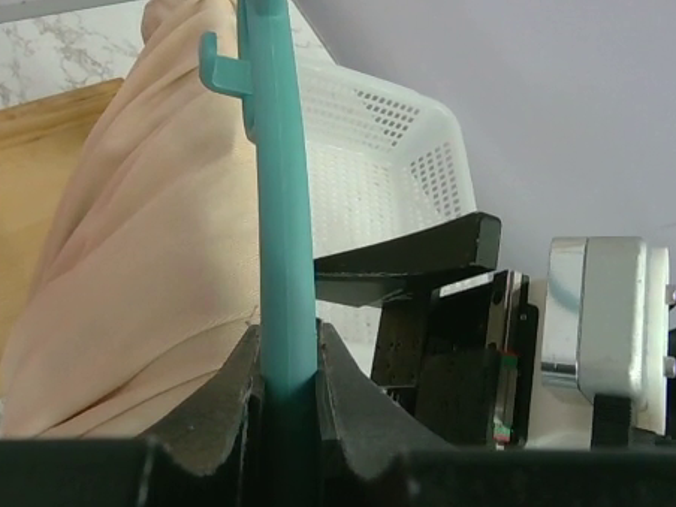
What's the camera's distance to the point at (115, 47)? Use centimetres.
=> 68.7 cm
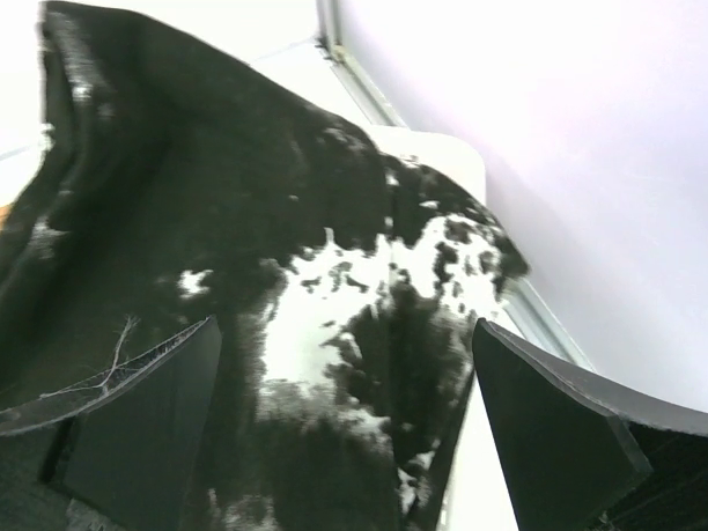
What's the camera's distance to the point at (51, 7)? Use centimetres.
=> 17.7 cm
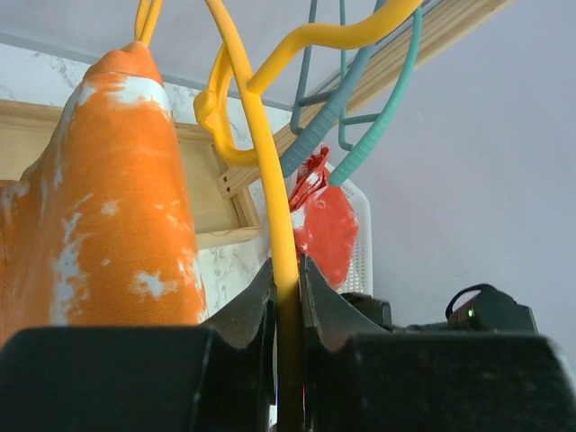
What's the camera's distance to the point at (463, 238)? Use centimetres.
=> 83.0 cm
